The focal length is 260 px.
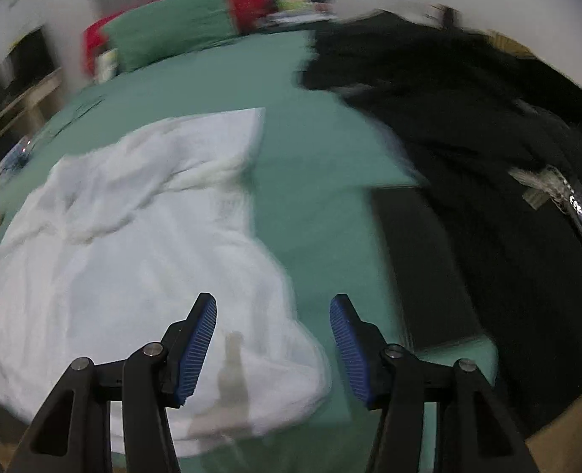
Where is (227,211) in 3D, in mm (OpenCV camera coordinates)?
(-60, -23, 244)

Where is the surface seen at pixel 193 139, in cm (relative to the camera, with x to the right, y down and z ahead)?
(-13.8, -14.0, 33.7)

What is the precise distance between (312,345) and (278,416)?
0.178 feet

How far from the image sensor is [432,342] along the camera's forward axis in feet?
0.510

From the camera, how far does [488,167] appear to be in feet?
0.685

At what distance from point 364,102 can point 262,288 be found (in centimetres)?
32.2

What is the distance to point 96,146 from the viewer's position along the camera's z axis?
0.409 metres

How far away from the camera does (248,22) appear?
0.898m

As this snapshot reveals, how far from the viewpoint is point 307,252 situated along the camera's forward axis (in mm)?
214

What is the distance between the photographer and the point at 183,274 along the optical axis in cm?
20.5

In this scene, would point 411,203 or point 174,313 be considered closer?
point 174,313

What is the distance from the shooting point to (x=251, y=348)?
0.164 metres

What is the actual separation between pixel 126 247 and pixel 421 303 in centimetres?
27.5

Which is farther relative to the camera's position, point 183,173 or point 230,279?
point 183,173

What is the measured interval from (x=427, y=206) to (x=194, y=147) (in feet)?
0.969

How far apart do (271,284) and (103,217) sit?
23.1 cm

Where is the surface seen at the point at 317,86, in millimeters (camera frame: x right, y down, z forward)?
(53, -277, 426)

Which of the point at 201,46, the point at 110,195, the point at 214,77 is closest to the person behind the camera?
the point at 110,195

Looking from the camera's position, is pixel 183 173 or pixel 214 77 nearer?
pixel 183 173

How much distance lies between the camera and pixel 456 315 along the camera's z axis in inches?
6.42

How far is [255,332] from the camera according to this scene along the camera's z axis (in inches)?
6.74

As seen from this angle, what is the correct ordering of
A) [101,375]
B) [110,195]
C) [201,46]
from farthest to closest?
1. [201,46]
2. [110,195]
3. [101,375]

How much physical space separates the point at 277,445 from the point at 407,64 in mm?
470
